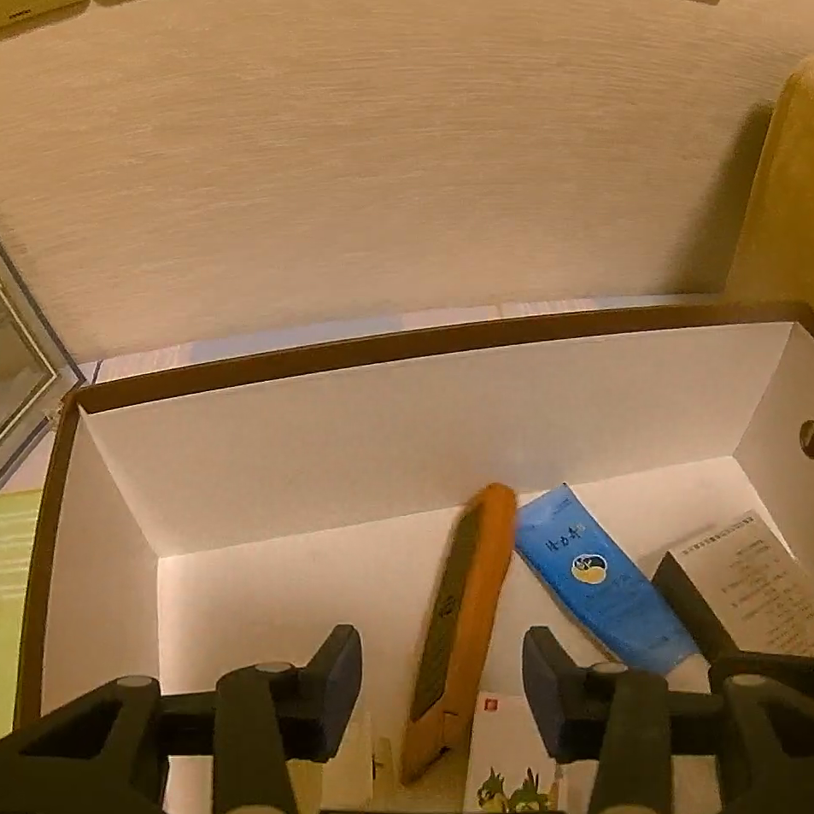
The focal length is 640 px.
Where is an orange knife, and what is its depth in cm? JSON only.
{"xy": [460, 617], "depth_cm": 27.2}
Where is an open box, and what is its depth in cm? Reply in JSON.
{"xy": [59, 488], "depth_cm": 19.6}
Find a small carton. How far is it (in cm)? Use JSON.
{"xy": [513, 775], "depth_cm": 22.2}
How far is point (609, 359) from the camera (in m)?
0.27
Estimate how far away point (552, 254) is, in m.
0.44
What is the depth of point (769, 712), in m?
0.08
